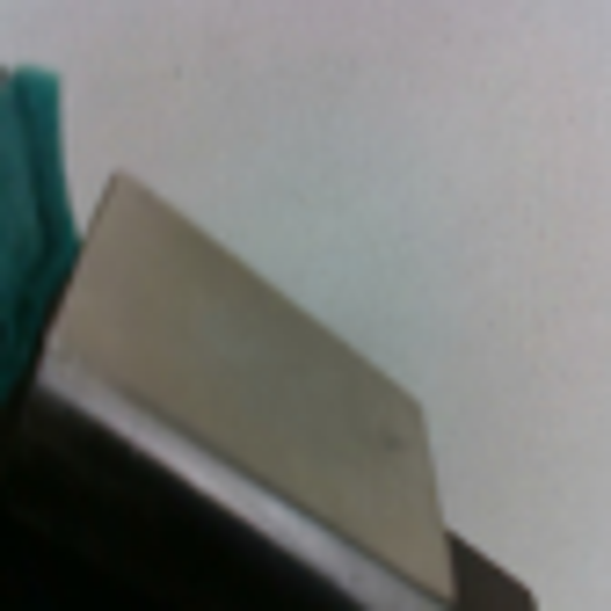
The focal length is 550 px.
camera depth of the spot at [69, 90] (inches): 17.2
